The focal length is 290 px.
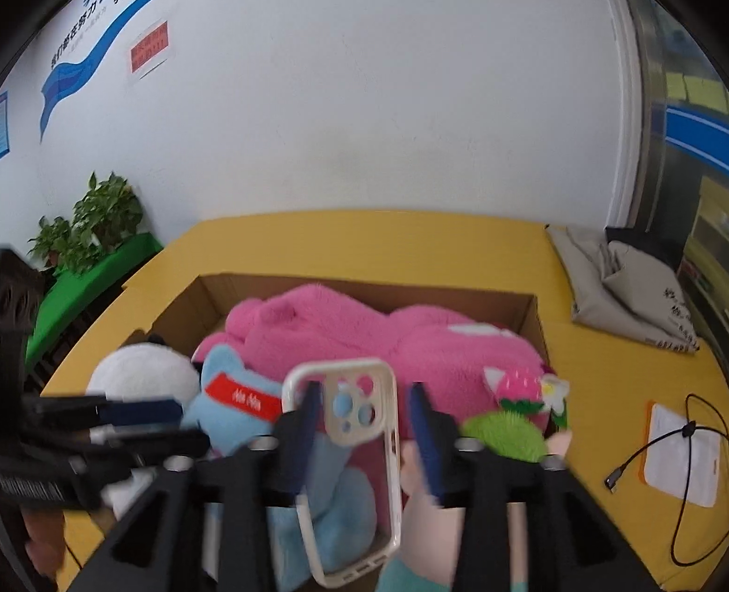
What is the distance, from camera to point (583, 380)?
269 mm

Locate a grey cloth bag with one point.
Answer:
(634, 291)

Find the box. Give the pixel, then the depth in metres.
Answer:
(531, 314), 0.265 metres

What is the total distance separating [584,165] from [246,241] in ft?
2.882

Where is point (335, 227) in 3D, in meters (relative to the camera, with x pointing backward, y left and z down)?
(-0.674, 0.070, -0.164)

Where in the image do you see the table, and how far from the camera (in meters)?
(414, 244), 0.567 meters

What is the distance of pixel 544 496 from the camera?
0.170 ft

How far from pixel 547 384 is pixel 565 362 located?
0.218m

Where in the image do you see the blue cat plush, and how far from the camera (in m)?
[237,408], 0.147 m

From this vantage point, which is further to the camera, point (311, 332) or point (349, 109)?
point (349, 109)

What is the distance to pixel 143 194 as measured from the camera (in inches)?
34.15

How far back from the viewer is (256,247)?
2.077 feet

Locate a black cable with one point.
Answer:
[713,482]

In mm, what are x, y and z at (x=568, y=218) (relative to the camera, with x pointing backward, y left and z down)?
(-609, -537, -216)

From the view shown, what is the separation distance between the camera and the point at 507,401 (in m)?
0.137

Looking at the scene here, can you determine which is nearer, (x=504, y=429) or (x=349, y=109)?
(x=504, y=429)

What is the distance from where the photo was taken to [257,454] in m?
0.071

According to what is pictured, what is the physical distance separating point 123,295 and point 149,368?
576mm

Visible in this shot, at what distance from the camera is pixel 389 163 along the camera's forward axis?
26.11 inches

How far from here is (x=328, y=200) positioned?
2.495ft

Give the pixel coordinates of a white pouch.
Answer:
[681, 454]

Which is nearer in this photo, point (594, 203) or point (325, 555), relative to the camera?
point (325, 555)

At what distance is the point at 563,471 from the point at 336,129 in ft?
2.468
